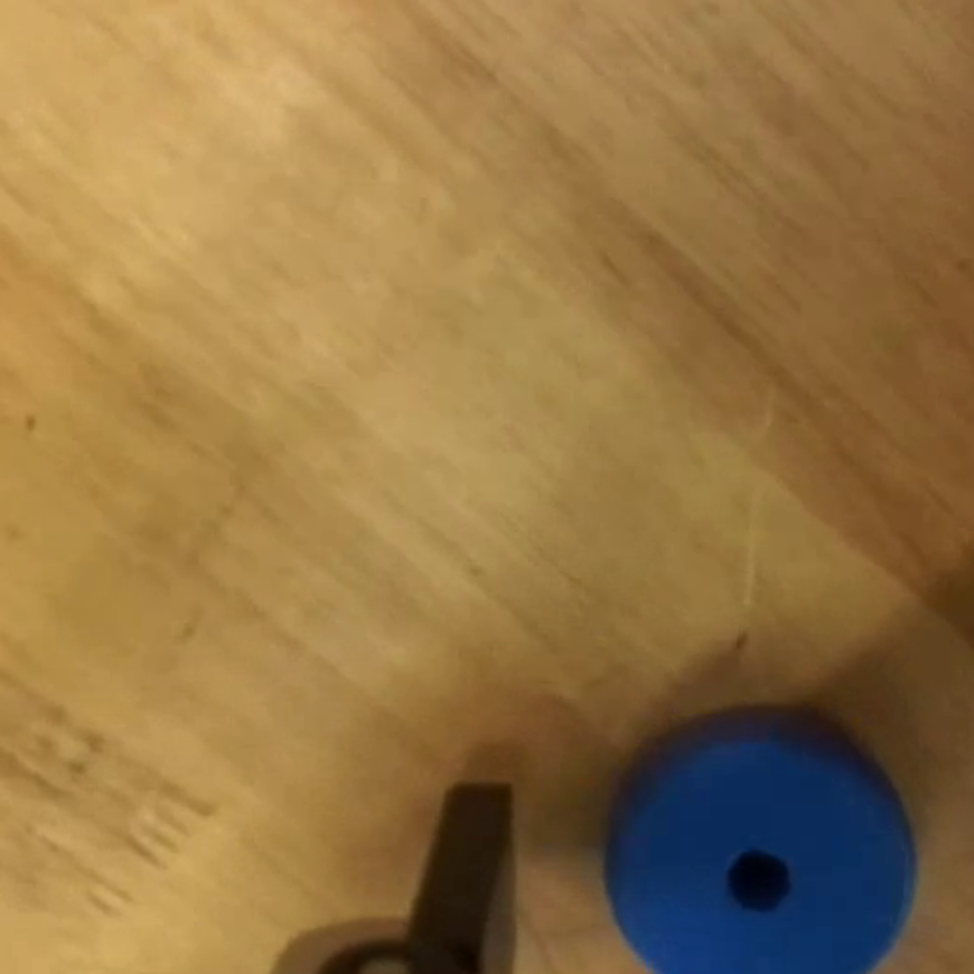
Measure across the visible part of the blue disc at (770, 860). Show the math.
Actual size ≈ 3.6 cm
Opposite edges: (606, 860), (914, 860)
Size in pixels = 914 − 606 = 308 px
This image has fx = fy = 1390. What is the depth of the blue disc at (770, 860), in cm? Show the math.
Distance = focal length × actual size / size in pixels = 1390 × 3.6 / 308 = 16.2 cm
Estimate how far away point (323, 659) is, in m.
0.172
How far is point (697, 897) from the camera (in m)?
0.165
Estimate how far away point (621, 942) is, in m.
0.181
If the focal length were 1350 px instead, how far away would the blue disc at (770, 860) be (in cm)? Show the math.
Distance = focal length × actual size / size in pixels = 1350 × 3.6 / 308 = 15.8 cm
